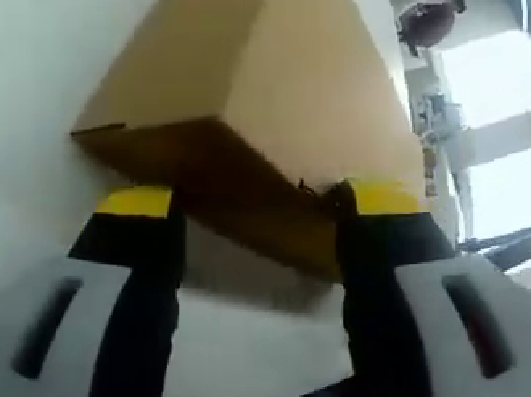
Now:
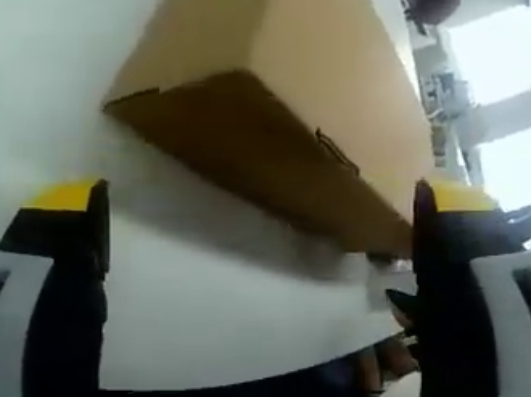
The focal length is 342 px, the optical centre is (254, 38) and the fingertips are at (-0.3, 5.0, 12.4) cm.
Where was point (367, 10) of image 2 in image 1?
[360, 31]
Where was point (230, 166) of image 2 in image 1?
[208, 204]
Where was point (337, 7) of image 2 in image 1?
[330, 32]
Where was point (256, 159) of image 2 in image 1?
[234, 200]
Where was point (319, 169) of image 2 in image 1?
[300, 212]
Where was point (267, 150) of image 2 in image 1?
[246, 192]
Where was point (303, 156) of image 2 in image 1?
[283, 200]
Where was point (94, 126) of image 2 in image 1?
[61, 159]
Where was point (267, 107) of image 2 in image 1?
[243, 154]
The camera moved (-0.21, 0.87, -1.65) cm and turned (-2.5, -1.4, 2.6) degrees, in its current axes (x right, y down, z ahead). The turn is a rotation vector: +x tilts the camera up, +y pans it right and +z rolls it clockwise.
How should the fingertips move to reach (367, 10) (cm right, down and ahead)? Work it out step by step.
In image 1: (360, 31)
Lens distortion: too large to triangulate
Depth ≈ 23.6 cm
Right of the camera ≈ 8.1 cm
Down from the camera ≈ -2.0 cm
Offset = (right, down, depth) - fingertips = (8.1, -2.0, 23.6) - (-0.3, 5.0, 12.4) = (8.4, -7.0, 11.2) cm
Would closing now pinch that exact spot? no
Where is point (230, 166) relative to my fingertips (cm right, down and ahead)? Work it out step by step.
In image 1: (208, 204)
Lens distortion: too large to triangulate
Depth ≈ 16.4 cm
Right of the camera ≈ -1.2 cm
Down from the camera ≈ 6.5 cm
Offset = (right, down, depth) - fingertips = (-1.2, 6.5, 16.4) - (-0.3, 5.0, 12.4) = (-0.9, 1.5, 4.0) cm
Would closing now pinch that exact spot? no
